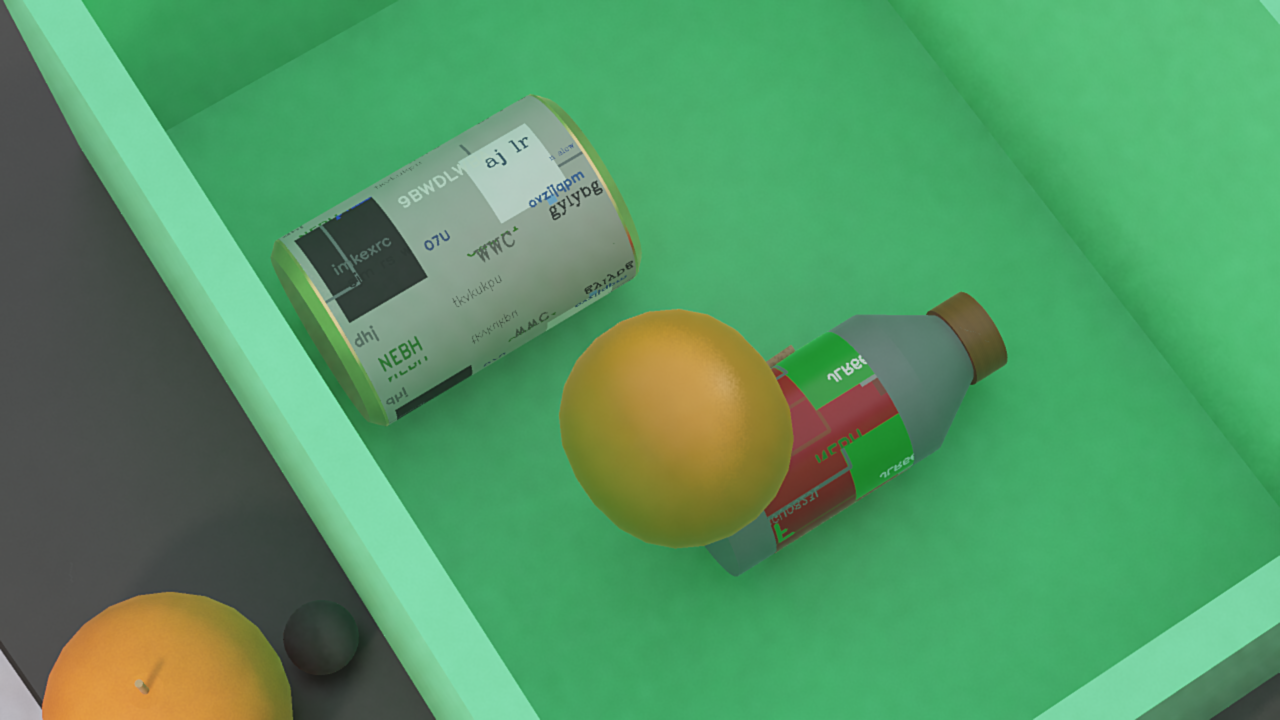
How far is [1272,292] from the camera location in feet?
2.435

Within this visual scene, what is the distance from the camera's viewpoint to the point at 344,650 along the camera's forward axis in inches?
31.29

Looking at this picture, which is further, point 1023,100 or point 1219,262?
point 1023,100

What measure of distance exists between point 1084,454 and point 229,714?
310 millimetres

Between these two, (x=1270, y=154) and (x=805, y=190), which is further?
(x=805, y=190)

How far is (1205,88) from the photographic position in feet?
2.325

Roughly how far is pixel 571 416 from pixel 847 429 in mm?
107

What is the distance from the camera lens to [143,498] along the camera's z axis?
2.736ft

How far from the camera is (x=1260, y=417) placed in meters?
0.801

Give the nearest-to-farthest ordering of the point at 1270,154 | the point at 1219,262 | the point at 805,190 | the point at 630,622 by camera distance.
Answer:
the point at 1270,154 → the point at 1219,262 → the point at 630,622 → the point at 805,190

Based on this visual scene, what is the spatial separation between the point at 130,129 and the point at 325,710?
0.816ft

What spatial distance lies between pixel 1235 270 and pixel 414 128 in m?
0.306

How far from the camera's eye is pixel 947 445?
2.744ft

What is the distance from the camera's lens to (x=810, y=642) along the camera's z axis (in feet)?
2.663

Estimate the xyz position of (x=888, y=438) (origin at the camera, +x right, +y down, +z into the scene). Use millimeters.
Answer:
(83, 26, 788)

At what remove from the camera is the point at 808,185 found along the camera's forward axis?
2.860 feet

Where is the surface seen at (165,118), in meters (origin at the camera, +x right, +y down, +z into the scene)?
(-0.175, -0.089, 0.873)

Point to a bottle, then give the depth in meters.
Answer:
[866, 413], 0.785 meters
